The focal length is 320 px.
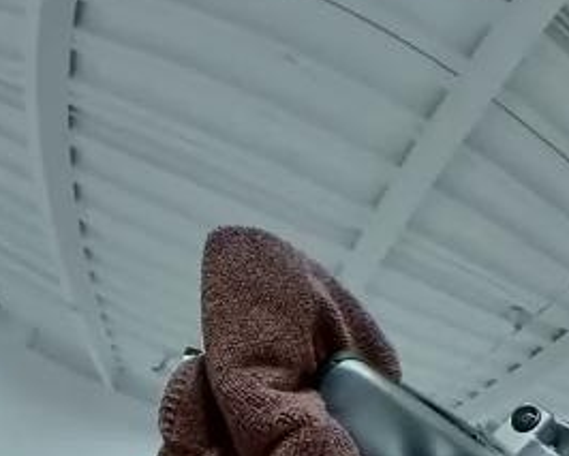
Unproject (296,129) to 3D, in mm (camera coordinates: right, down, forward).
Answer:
(34, -390, 1351)

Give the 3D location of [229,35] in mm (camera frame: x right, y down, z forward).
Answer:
(-240, -704, 1233)

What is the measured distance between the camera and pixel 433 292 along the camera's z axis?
1.575 m

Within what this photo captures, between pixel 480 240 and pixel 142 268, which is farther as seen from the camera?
pixel 142 268

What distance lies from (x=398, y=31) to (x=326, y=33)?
0.246 m

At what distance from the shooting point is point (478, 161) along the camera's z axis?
1137 mm

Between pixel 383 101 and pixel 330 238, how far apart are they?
0.690 m

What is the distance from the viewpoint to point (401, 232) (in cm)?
134.0

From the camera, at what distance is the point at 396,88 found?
1125 millimetres

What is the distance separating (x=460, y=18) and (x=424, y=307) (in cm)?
140.6

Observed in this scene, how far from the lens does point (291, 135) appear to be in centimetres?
137.0

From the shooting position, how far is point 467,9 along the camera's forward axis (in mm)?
891

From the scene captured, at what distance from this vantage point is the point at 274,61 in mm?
1231

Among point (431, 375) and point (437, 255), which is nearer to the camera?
point (437, 255)

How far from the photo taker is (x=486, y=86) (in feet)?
3.027

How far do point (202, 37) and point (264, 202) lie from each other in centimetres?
72.8

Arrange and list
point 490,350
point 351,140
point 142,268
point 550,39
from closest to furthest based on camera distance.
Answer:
point 550,39 → point 351,140 → point 490,350 → point 142,268

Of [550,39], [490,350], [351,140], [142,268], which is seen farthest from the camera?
[142,268]

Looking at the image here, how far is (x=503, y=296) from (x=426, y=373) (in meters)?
0.948

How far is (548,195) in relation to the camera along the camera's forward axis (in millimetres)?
1076

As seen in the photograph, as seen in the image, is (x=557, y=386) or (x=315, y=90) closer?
(x=315, y=90)

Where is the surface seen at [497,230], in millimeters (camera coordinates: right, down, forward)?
(937, -29, 1255)

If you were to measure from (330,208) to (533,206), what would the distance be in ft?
3.012
